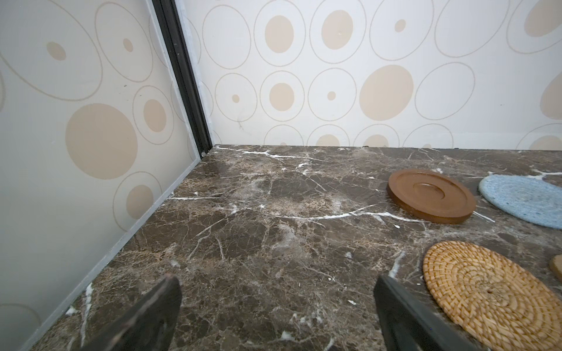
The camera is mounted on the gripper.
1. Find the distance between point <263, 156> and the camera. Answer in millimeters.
433 millimeters
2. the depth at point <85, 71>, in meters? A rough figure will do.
0.27 meters
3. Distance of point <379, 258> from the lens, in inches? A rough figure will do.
9 inches
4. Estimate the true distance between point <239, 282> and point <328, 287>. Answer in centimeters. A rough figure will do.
9 centimeters
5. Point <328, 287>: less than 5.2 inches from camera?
no
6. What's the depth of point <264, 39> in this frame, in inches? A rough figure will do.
16 inches
